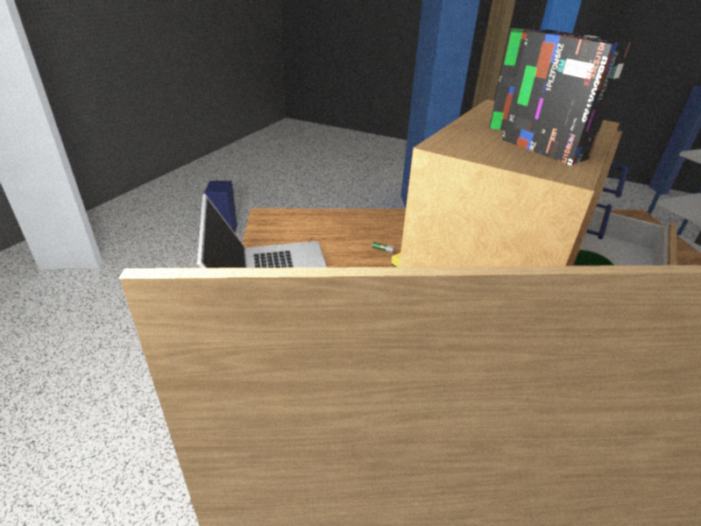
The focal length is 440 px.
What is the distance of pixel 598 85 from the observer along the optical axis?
724 millimetres

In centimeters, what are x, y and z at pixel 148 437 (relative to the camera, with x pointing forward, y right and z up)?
(151.9, -69.6, -60.0)

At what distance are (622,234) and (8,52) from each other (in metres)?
2.238

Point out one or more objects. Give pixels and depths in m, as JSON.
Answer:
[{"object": "box", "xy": [563, 93], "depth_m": 0.773}]

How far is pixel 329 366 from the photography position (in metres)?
0.684

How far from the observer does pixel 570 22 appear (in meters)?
2.098

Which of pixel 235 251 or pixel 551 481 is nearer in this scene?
pixel 551 481

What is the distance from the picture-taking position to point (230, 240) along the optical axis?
126.1cm

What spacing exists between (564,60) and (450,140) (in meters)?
0.235

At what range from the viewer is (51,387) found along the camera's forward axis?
1673 mm

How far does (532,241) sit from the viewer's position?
0.806 m

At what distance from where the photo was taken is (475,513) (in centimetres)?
98.3

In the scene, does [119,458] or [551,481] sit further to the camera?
[119,458]

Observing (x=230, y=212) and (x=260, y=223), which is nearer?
(x=260, y=223)

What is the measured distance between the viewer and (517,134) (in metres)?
0.873

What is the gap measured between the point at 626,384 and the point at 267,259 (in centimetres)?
95.3

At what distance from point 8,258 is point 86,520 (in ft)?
5.538

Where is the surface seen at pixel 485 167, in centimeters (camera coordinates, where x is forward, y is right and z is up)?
(78.7, 24.2, 17.1)
